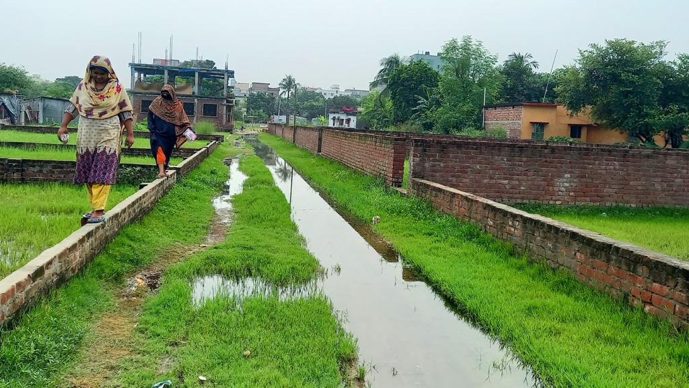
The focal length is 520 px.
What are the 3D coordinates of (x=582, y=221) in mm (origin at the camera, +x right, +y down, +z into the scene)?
(3929, 461, 8625)

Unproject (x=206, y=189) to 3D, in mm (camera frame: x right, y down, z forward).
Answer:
(-2854, -91, 10828)

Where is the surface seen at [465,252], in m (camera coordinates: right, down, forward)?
(1.49, 0.73, 6.45)

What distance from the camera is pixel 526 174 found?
33.0ft

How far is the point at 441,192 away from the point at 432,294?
11.5ft

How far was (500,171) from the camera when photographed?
10031 mm

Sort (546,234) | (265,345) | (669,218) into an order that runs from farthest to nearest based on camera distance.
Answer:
1. (669,218)
2. (546,234)
3. (265,345)

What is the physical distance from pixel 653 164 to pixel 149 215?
31.3ft

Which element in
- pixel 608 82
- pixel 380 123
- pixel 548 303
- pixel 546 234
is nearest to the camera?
pixel 548 303

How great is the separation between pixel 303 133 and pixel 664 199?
69.9 feet

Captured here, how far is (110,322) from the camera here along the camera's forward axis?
3963mm

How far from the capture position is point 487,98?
135 feet

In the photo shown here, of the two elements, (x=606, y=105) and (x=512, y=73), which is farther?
(x=512, y=73)

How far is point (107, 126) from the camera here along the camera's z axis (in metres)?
5.20

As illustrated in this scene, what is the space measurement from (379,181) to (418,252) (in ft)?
18.3

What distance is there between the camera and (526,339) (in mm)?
3941

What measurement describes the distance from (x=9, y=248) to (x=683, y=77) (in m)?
32.0

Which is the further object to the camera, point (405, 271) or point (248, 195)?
point (248, 195)

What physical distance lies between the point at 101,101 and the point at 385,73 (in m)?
60.7

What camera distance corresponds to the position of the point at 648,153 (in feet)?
34.6

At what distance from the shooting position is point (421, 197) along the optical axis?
30.7 ft

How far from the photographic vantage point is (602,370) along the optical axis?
11.1 feet

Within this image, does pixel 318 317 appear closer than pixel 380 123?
Yes
